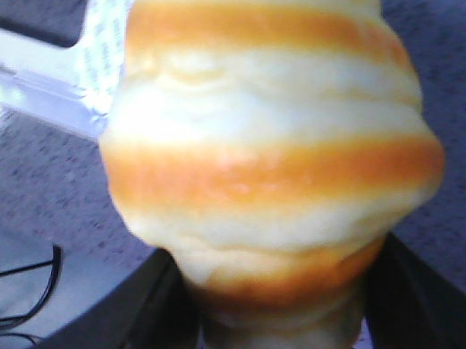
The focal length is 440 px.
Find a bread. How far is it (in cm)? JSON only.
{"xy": [268, 144], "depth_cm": 7.3}
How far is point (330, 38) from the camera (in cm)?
7.9
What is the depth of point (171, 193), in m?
0.08
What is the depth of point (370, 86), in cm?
8.2
